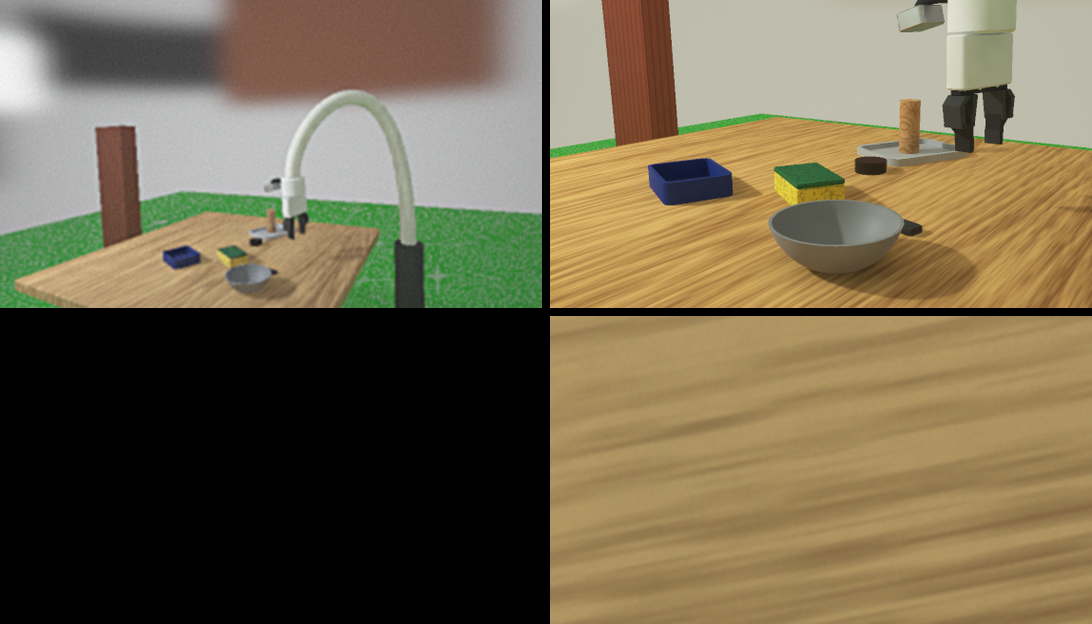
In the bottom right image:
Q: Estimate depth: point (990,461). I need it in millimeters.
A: 209 millimeters
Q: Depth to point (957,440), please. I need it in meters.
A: 0.207 meters
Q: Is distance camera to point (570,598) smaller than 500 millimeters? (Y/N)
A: Y
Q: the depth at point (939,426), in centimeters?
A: 20.6 centimeters
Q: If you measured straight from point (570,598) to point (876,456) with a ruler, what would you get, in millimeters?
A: 97 millimeters
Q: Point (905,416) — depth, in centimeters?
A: 20.6 centimeters
